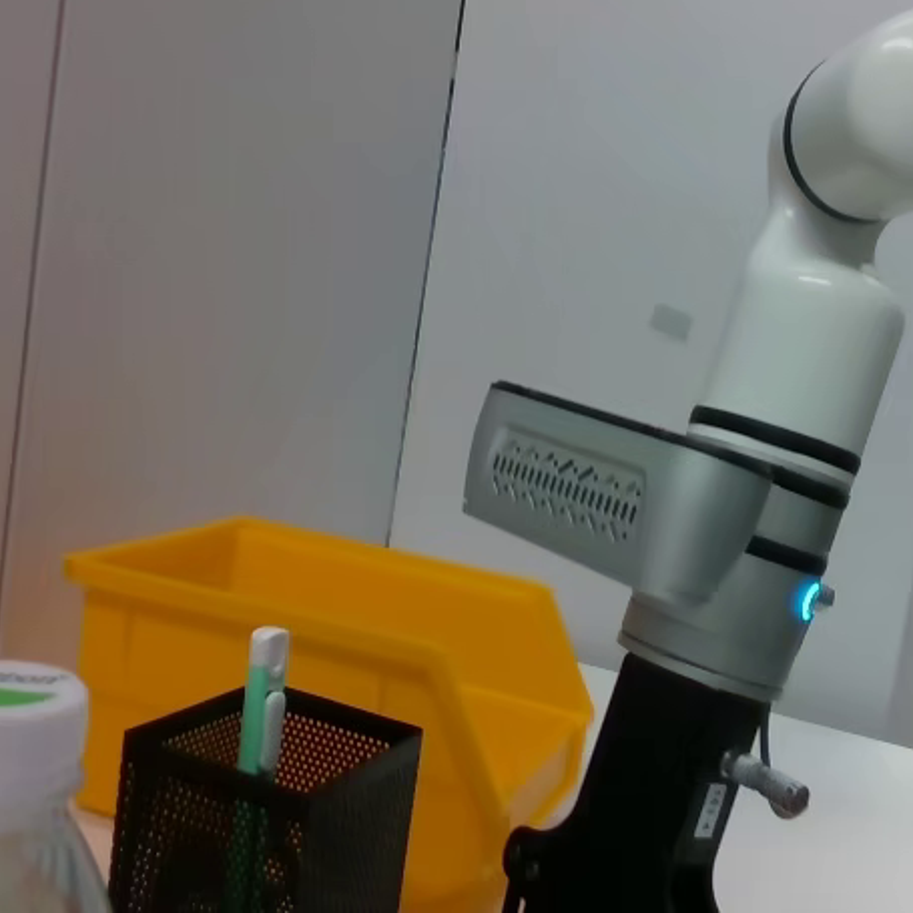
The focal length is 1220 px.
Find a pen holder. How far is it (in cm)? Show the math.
Position in the image: (213, 837)
Opposite edges: (119, 800), (412, 800)
Apparent size = 412 - 119 = 293 px
Real size ≈ 9.5 cm
Depth = focal length · real size / apparent size = 1220 · 9.5 / 293 = 39.6 cm
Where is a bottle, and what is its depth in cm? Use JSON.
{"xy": [17, 713], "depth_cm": 22.5}
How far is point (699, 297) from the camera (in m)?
0.896
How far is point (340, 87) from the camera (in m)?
0.789
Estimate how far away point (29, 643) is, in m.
0.615
